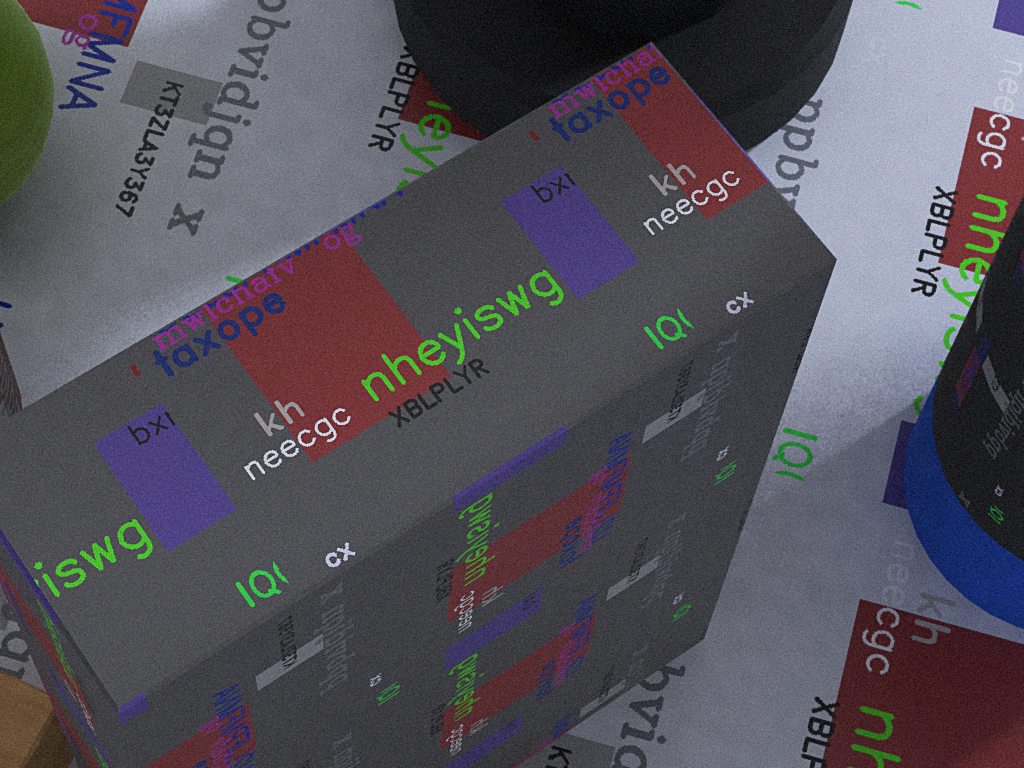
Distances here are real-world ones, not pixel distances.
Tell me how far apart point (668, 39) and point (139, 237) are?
0.163m

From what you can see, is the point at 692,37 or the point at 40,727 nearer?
the point at 40,727

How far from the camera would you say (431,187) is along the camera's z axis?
45.1 centimetres

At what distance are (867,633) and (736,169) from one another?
22.7 centimetres

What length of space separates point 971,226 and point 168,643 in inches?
14.35

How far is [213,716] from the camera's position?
438 mm

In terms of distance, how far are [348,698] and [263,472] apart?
7.5 centimetres

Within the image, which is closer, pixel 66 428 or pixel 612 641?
pixel 66 428

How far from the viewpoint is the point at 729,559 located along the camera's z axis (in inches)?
23.20

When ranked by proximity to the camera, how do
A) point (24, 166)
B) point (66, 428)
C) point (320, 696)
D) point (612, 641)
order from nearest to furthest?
point (66, 428) → point (320, 696) → point (612, 641) → point (24, 166)

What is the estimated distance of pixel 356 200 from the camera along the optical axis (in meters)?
0.699

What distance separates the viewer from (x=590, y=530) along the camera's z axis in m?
0.493

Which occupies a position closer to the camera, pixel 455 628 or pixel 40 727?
pixel 455 628

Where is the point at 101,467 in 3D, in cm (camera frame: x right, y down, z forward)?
(-7.3, 1.5, 42.4)

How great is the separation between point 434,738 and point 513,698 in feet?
0.083

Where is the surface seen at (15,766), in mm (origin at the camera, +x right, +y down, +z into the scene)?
(-121, 93, 582)

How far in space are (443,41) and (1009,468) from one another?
0.211 metres

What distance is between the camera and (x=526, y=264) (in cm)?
44.5

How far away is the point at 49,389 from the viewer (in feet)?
2.194

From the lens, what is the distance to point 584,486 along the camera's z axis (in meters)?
0.466

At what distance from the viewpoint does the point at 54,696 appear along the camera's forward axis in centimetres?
53.0

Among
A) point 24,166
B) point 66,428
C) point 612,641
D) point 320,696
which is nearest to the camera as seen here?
point 66,428

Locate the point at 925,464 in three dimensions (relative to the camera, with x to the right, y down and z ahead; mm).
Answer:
(111, 22, 641)
